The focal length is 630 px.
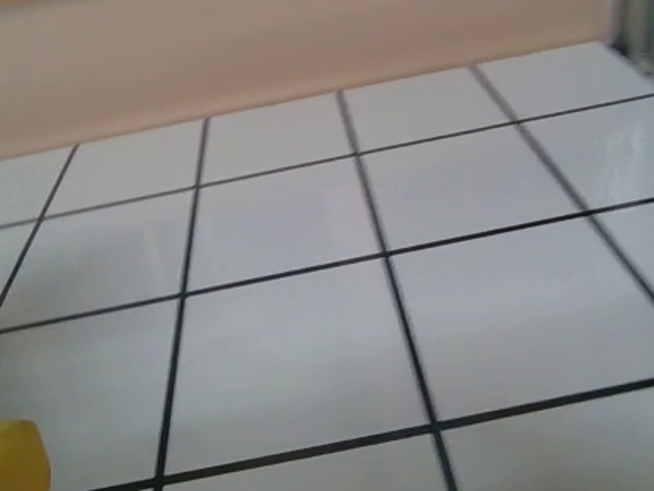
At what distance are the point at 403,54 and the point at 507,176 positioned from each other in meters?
0.189

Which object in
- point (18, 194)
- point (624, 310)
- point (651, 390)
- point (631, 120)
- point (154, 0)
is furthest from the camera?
point (154, 0)

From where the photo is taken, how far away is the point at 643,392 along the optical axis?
0.218m

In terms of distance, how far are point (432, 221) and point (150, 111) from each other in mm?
273

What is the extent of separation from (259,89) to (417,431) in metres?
0.335

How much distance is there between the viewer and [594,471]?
0.198 meters

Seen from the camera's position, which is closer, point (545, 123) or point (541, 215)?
point (541, 215)

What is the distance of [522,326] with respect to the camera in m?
0.251

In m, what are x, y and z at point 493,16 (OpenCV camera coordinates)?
(0.129, -0.178, 0.474)

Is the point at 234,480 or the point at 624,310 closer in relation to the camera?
the point at 234,480

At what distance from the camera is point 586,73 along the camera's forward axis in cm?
41.5

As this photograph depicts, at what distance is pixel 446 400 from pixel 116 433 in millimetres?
127

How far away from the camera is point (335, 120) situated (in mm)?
424

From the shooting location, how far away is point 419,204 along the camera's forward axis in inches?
12.97

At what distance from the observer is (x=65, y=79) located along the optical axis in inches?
18.44

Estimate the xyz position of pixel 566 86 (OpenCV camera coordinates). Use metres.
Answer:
(0.159, -0.106, 0.406)

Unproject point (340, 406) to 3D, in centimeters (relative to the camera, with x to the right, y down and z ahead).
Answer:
(0.5, 6.0, 23.6)

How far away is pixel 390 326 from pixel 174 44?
306mm

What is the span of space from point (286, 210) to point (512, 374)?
6.30 inches

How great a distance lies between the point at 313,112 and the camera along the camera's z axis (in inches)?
17.27

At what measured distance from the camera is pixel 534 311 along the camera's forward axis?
0.840 ft

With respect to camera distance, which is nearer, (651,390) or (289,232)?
(651,390)

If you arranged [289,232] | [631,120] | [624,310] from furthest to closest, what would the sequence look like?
[631,120], [289,232], [624,310]
